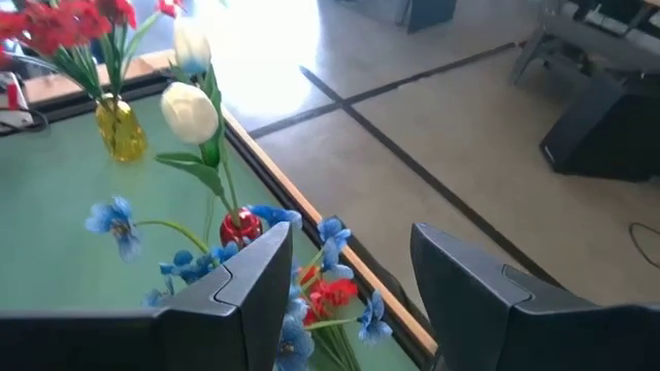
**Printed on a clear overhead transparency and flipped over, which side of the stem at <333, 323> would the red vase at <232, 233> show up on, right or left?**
right

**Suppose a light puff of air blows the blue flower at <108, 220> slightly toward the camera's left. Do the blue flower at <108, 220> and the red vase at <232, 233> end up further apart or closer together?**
further apart

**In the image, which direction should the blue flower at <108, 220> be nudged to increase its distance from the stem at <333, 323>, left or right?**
left

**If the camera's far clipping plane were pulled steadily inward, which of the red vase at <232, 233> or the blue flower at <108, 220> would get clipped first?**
the red vase

